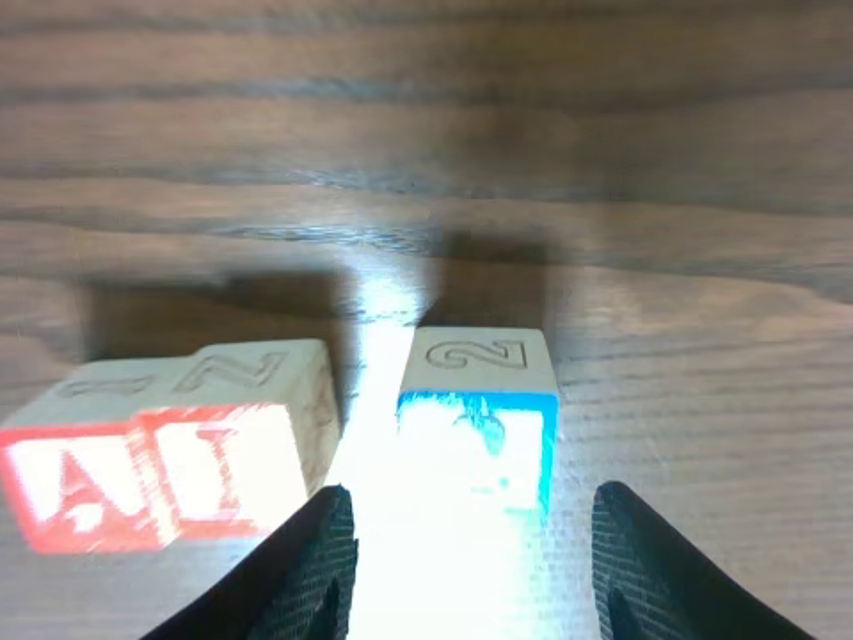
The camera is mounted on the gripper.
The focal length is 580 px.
Measure how far the block seen at [477, 408] is from the gripper's fingertips. 2.1 centimetres
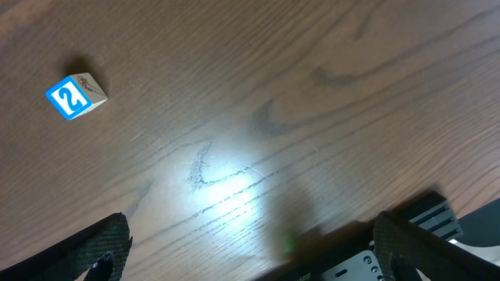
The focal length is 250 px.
Measure how far the block is from the gripper's fingertips. 20.5 centimetres
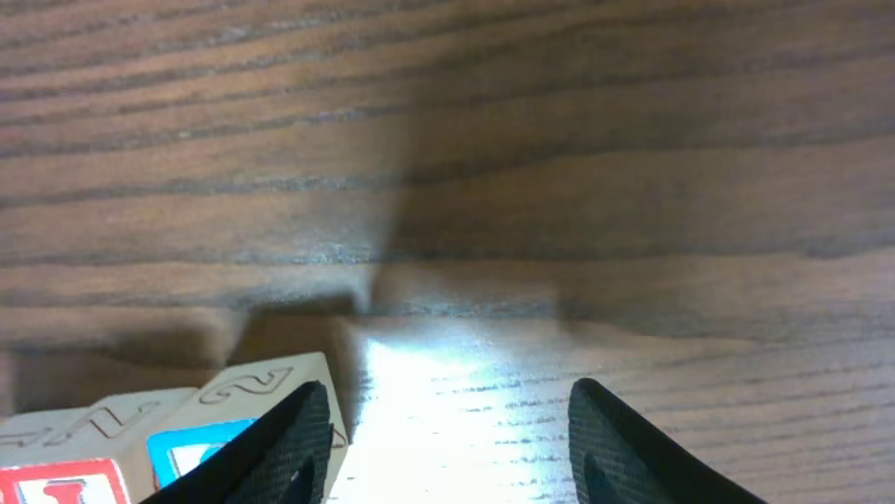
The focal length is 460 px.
Measure how far the block seen at [86, 466] is from the gripper's fingertips. 7.7 centimetres
